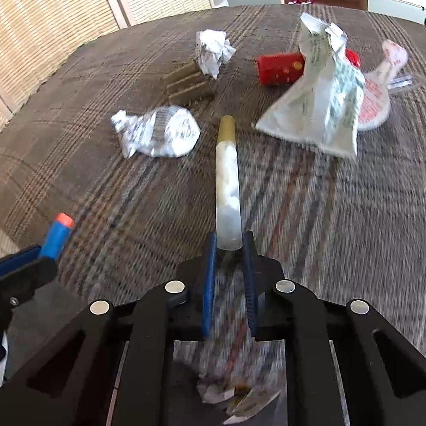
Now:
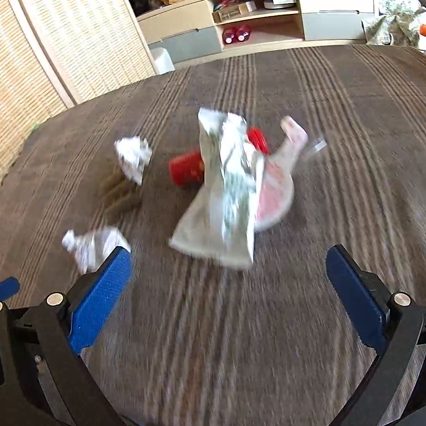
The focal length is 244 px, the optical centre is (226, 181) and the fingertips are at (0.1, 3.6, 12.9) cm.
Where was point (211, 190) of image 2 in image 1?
[318, 75]
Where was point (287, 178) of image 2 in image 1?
[385, 94]
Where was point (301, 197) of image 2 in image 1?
[391, 119]
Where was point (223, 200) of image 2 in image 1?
[331, 85]
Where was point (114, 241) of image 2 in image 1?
[182, 118]
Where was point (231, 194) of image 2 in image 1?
[340, 82]
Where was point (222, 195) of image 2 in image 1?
[332, 80]
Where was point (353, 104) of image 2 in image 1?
out of view
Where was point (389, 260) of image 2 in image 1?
out of view
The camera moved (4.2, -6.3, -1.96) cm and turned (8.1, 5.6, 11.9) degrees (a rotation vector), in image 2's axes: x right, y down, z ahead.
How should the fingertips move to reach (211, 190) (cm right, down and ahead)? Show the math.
Same point in image 1: (318, 75)
Lens distortion: too large to triangulate
Estimated depth ≈ 17.1 cm
Right of the camera = (x - centre x) * depth / focal length = (211 - 226) * 17.1 / 244 = -1.1 cm
Down from the camera = (y - centre y) * depth / focal length = (190 - 181) * 17.1 / 244 = 0.6 cm
Offset = (right, down, depth) - fingertips = (-1.1, 0.6, 17.1) - (0.1, 3.6, 12.9) = (-1.2, -3.0, 4.2) cm
If I closed now, would that point be between the fingertips? no
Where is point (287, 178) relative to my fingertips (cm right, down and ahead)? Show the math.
Same point in image 1: (385, 94)
Lens distortion: too large to triangulate
Estimated depth ≈ 18.6 cm
Right of the camera ≈ 4.8 cm
Down from the camera ≈ -0.2 cm
Offset = (right, down, depth) - fingertips = (4.8, -0.2, 18.6) - (0.1, 3.6, 12.9) = (4.7, -3.8, 5.7) cm
If I closed now, would that point be between the fingertips? no
